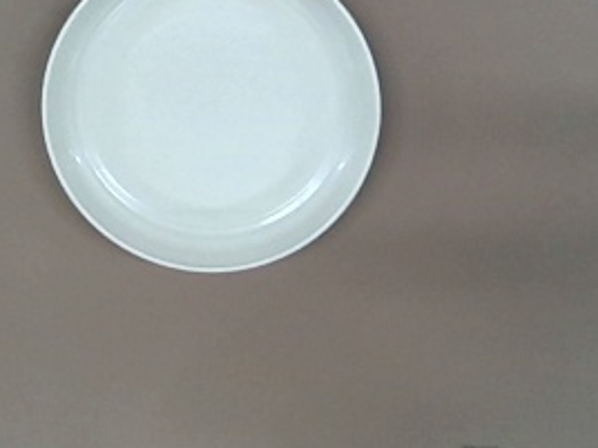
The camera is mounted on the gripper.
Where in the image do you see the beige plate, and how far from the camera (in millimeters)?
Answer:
(208, 105), 519 millimetres
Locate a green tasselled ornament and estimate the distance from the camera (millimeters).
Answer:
Not in view.
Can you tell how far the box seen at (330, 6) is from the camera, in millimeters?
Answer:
No box visible.
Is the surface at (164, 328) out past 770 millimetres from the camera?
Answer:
No.
